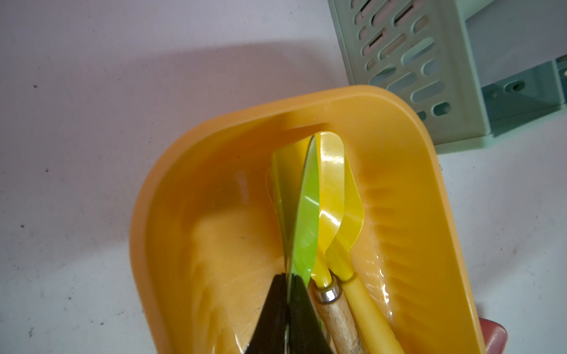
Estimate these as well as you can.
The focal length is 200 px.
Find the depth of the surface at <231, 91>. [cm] 15.2
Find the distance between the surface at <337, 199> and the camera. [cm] 14.2
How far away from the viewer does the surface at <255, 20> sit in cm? 15.9
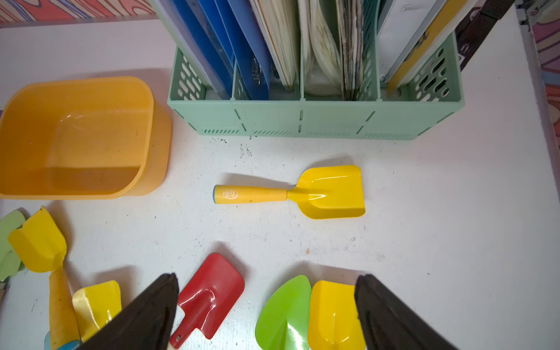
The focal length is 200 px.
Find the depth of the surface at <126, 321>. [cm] 6.5
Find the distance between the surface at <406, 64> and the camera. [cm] 25.4
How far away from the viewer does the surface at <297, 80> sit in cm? 28.8
